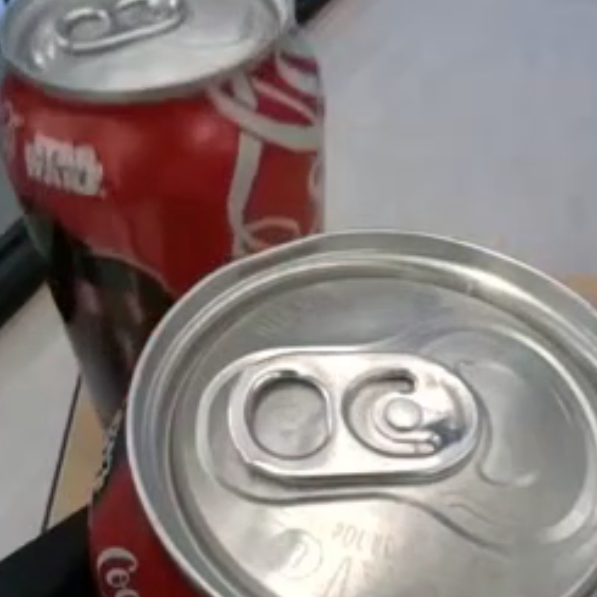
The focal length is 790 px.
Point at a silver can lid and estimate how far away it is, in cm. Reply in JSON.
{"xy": [127, 30], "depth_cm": 13.9}
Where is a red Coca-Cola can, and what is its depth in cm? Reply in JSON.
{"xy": [159, 105], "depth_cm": 13.1}
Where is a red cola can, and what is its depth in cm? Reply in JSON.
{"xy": [393, 495], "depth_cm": 7.8}
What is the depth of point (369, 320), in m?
0.09
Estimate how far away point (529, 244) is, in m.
0.34
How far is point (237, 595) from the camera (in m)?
0.07
